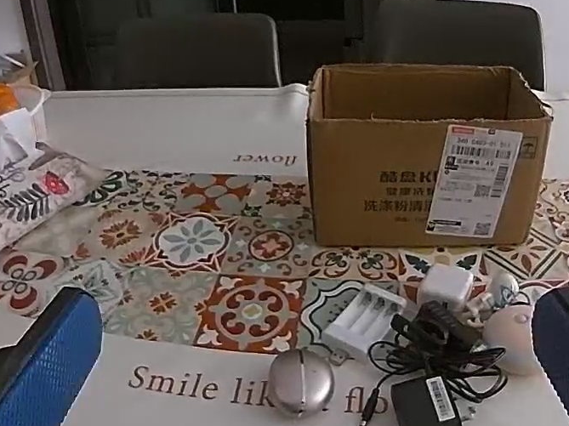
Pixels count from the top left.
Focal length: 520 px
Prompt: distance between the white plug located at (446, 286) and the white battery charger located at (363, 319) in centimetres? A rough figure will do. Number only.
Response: 8

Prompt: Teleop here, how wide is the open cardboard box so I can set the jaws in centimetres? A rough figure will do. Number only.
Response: 23

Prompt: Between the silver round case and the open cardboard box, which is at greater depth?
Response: open cardboard box

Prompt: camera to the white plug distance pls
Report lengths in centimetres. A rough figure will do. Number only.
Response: 45

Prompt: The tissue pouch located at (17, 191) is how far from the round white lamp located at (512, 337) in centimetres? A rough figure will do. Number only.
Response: 58

